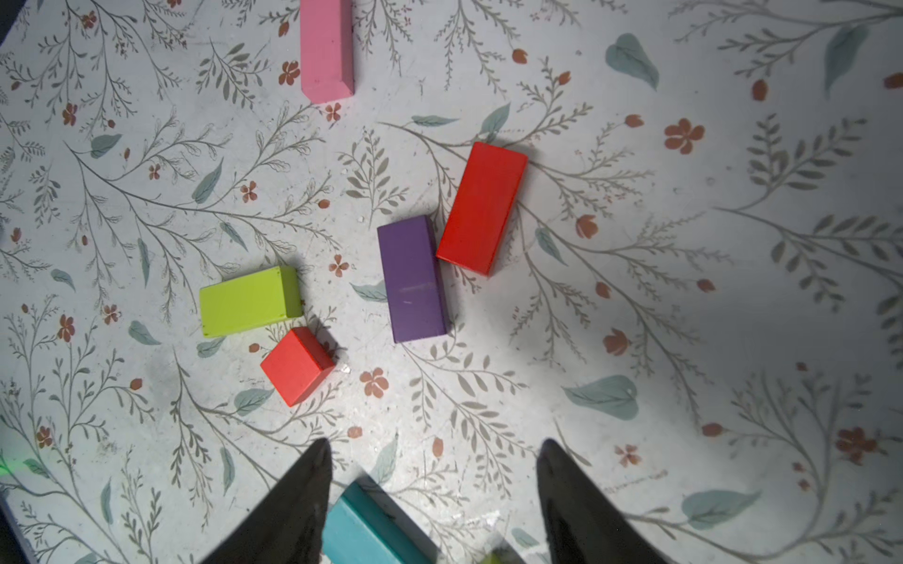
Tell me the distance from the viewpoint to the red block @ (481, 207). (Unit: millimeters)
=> 161 mm.
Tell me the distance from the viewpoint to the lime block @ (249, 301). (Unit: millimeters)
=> 187 mm.
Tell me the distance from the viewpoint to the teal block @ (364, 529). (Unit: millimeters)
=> 162 mm.
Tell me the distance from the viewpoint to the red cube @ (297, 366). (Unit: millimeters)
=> 178 mm.
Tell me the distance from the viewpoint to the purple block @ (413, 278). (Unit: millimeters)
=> 167 mm.
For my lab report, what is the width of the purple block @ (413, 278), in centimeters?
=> 3.1 cm.
